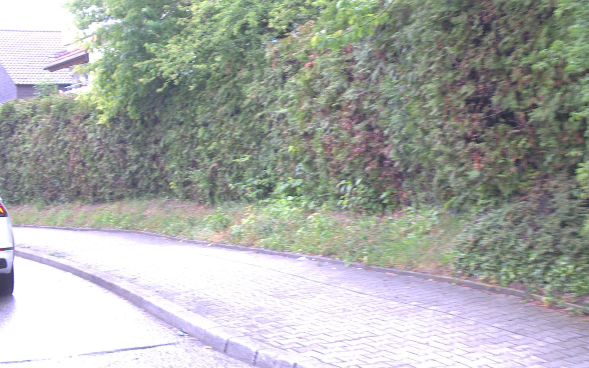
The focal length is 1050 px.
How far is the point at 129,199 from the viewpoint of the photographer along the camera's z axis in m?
23.3

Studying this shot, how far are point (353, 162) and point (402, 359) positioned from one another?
613 cm

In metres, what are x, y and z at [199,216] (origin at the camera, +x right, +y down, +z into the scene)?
(-1.73, 0.66, 19.44)

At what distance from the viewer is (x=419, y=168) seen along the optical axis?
1194 centimetres

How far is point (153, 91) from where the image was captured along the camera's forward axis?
2021cm

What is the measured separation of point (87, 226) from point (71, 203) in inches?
131

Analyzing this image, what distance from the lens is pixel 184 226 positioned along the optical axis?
62.2 feet

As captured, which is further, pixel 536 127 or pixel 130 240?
pixel 130 240

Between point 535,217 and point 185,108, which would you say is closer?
point 535,217

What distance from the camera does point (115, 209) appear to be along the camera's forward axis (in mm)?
23507

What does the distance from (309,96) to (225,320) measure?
584 cm

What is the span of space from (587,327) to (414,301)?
182cm

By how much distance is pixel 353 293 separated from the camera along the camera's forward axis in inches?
397

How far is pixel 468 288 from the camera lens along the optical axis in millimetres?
9612

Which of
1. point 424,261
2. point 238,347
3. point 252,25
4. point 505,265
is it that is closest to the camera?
point 238,347

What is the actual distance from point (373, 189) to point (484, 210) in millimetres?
2913

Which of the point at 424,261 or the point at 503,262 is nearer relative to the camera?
the point at 503,262

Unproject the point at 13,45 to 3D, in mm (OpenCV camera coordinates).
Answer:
(-15979, -7664, 60120)

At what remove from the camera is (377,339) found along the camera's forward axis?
7.79 meters

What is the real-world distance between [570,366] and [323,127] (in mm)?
7411

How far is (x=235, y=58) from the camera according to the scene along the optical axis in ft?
59.3

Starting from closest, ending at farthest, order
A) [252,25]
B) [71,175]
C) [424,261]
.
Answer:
[424,261], [252,25], [71,175]

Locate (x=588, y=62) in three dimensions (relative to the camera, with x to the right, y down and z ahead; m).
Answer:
(2.11, -0.83, 7.47)
